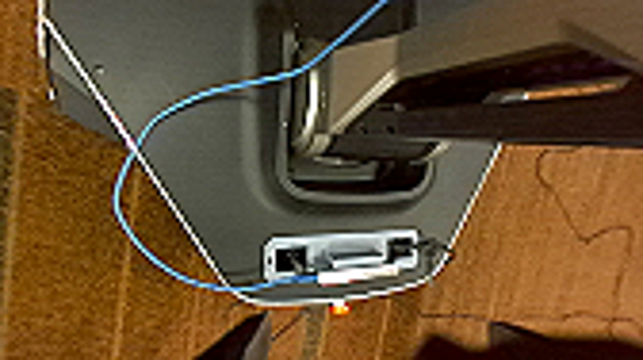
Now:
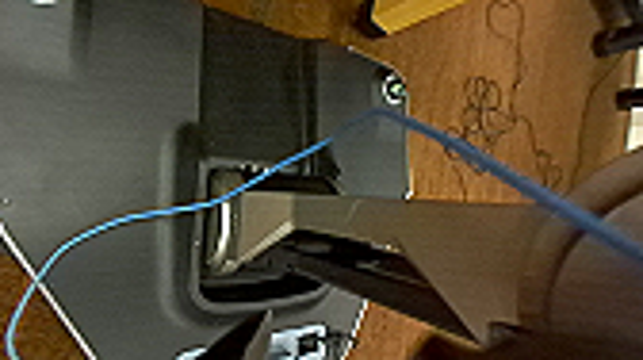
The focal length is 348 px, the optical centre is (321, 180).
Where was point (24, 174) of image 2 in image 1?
[116, 43]
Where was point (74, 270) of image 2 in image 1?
[168, 144]
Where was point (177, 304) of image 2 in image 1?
[266, 188]
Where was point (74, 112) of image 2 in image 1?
out of view
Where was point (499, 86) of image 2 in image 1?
out of view
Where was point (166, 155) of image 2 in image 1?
[249, 26]
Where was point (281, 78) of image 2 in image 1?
out of view
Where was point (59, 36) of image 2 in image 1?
out of view
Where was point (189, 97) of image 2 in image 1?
out of view
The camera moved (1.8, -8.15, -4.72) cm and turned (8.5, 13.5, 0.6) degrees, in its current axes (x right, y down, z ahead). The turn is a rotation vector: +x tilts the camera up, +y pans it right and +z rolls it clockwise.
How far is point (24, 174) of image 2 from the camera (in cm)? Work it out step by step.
Match in image 1: (116, 43)
Lens distortion: small
Corrected for the turn = (116, 43) rotated by (-8.5, -13.5, -0.6) degrees = (-1, 83)
Parallax in y = 83 − 174 = -91 px
Pixels from centre = 83 − 180 = -97 px
Depth = (focal length × move down − pixels from centre × move ahead) / parallax = (348 × (-8.15) − (-97) × (-4.72)) / (-91) = (-2836.2 − 457.84) / (-91) = -3294.04 / (-91) = 36.2 cm
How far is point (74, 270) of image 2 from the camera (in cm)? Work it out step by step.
Match in image 1: (168, 144)
Lens distortion: small
Corrected for the turn = (168, 144) rotated by (-8.5, -13.5, -0.6) degrees = (57, 197)
Parallax in y = 197 − 270 = -73 px
Pixels from centre = 197 − 180 = 17 px
Depth = (focal length × move down − pixels from centre × move ahead) / parallax = (348 × (-8.15) − 17 × (-4.72)) / (-73) = (-2836.2 − (-80.24)) / (-73) = -2755.96 / (-73) = 37.8 cm
